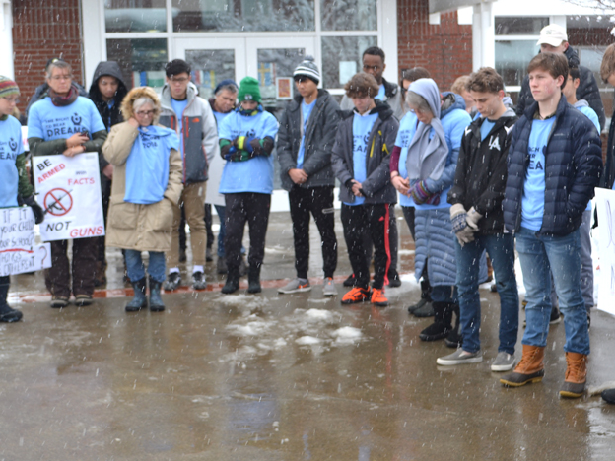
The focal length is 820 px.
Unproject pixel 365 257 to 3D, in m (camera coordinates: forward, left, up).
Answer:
(7.36, -0.52, -0.24)

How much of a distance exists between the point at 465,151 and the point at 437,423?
6.12 ft

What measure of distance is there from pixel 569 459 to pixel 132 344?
3.51 m

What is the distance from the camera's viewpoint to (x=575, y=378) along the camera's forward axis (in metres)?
4.79

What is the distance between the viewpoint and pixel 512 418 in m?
4.50

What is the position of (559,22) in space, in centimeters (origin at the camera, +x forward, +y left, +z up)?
(1557, -481, 399)

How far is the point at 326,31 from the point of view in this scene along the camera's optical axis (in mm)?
13881

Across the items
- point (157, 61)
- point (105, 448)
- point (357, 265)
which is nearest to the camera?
point (105, 448)

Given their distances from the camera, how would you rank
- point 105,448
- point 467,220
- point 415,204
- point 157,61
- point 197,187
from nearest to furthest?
point 105,448, point 467,220, point 415,204, point 197,187, point 157,61

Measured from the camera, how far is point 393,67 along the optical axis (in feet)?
45.9

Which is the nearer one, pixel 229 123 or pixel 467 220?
pixel 467 220

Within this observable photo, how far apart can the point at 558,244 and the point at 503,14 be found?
37.3 ft

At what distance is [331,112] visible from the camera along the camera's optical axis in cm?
750

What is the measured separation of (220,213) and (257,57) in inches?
203

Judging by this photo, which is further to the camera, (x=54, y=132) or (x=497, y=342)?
(x=54, y=132)

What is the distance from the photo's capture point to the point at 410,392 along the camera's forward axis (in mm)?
5003

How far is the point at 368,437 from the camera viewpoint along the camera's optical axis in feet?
14.1

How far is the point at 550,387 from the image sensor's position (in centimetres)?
498

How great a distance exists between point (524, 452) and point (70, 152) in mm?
5026

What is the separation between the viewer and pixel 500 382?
5105 millimetres

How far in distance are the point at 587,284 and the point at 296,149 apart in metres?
3.00

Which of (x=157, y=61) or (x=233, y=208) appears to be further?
(x=157, y=61)

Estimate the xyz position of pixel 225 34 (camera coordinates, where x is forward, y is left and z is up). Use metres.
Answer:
(13.60, 1.35, 3.22)
